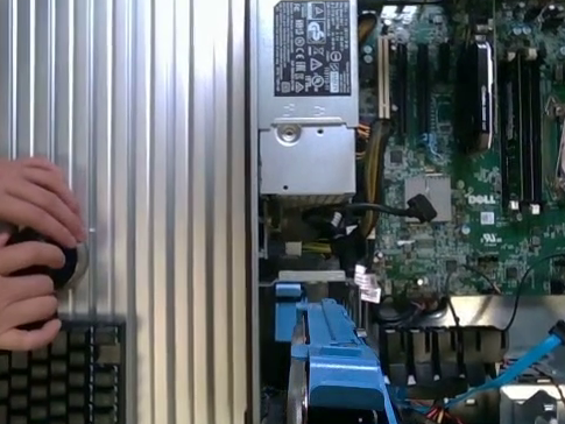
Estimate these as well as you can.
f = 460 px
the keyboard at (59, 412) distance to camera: 42.5cm
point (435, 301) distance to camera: 43.7cm
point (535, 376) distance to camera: 37.0cm
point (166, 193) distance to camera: 47.5cm
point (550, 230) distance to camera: 43.9cm
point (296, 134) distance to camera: 30.4cm
